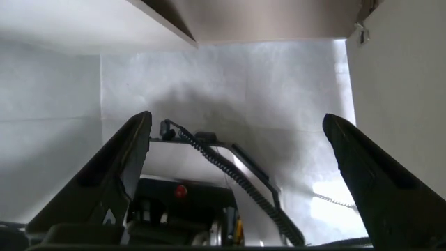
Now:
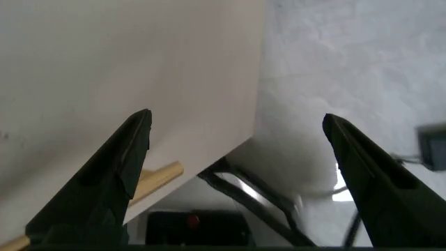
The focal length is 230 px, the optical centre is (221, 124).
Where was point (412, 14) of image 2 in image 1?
out of view
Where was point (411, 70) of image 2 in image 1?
out of view
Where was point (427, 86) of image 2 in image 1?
out of view
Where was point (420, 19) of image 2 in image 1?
out of view
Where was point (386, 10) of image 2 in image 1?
out of view
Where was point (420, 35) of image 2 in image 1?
out of view
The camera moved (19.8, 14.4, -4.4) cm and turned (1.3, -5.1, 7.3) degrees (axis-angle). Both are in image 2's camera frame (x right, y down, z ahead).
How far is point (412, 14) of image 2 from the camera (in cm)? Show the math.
Match in image 1: out of view, so can't triangulate
Depth: about 56.1 cm
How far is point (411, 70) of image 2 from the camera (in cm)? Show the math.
Match in image 1: out of view, so can't triangulate
Depth: about 58.1 cm
